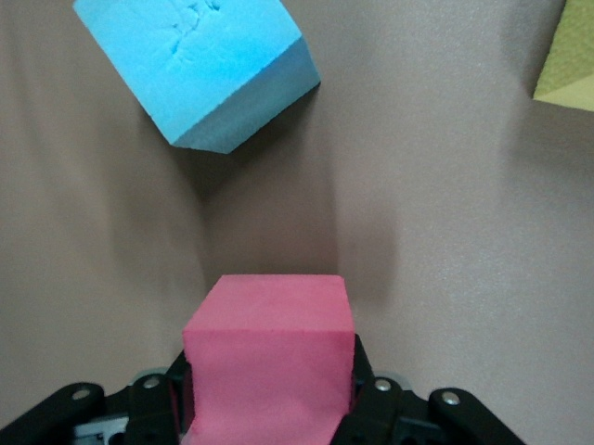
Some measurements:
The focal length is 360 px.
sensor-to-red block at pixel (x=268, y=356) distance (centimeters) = 12
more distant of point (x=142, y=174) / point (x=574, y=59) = point (x=142, y=174)
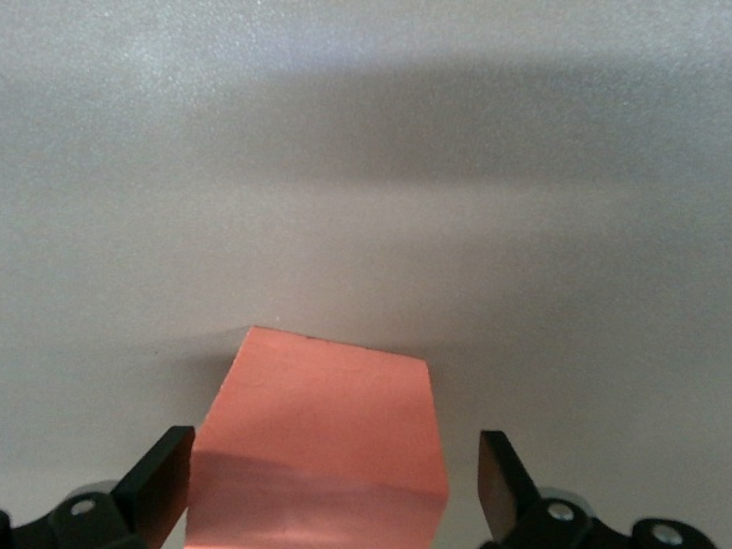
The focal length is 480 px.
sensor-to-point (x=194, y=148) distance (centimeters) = 14
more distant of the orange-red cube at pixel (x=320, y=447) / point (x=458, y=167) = point (x=458, y=167)
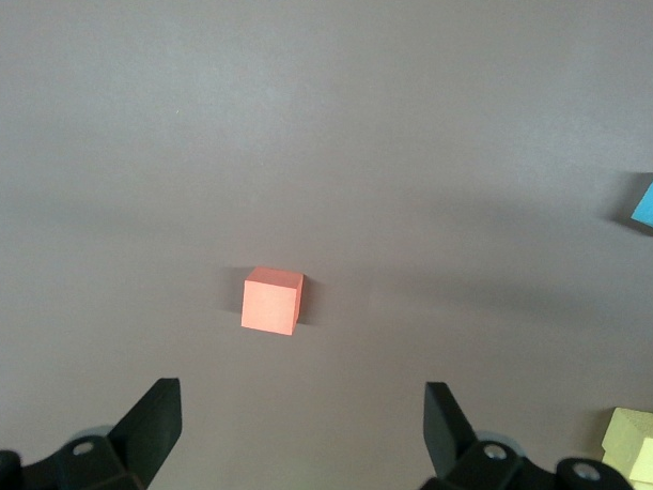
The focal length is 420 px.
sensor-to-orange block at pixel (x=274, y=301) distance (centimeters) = 49
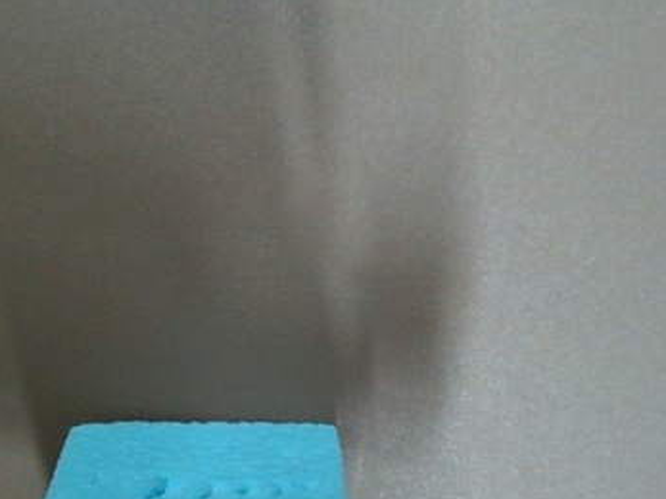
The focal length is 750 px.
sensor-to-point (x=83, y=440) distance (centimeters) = 15
